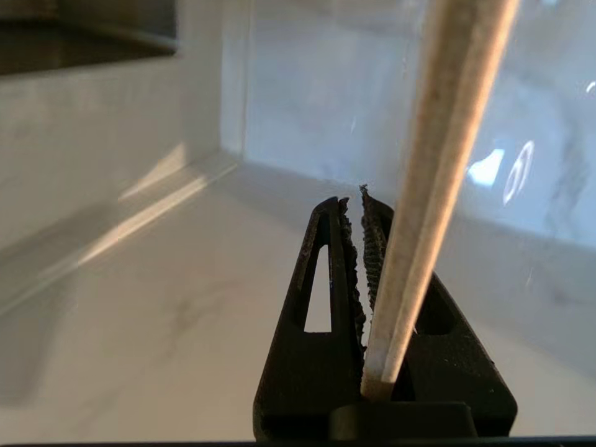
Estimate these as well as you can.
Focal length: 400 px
more distant: the spot at pixel <223, 266> or the spot at pixel <365, 120>:
The spot at pixel <365, 120>.
the spot at pixel <531, 117> observed depth:
55.3 cm.
est. distance the spot at pixel <71, 302> to the spot at pixel <531, 117>:
61.3 cm.
depth reading for the spot at pixel <71, 302>:
38.6 cm.
the spot at pixel <471, 315> depth value:
45.3 cm.
